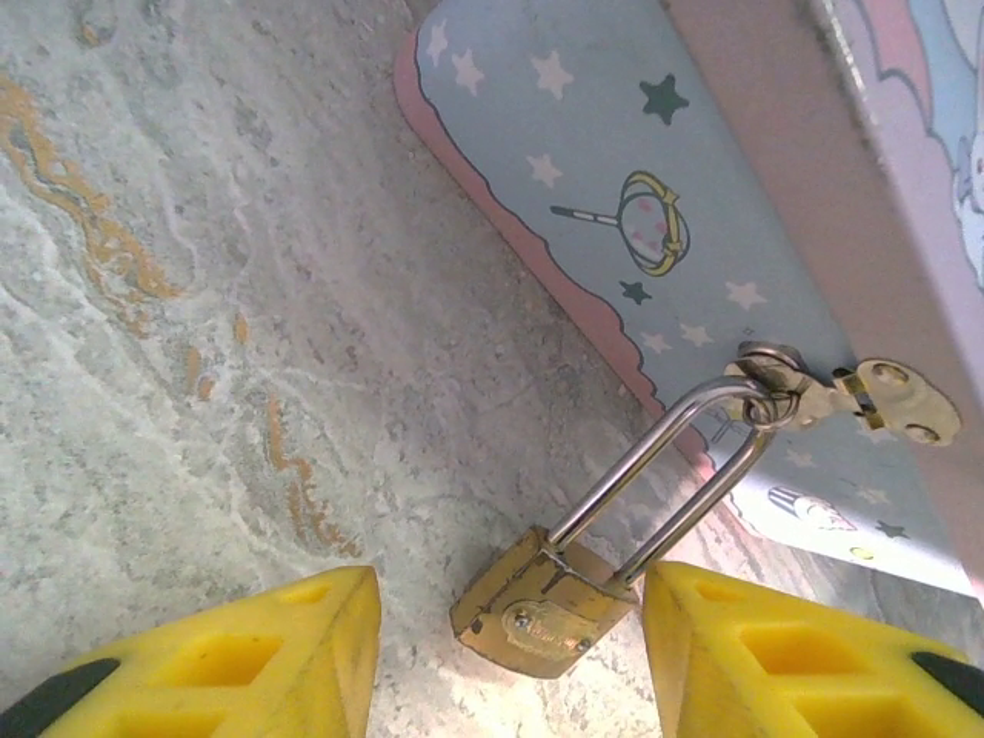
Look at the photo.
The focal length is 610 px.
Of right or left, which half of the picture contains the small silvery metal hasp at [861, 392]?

right

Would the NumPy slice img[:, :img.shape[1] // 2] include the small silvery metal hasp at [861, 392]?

no

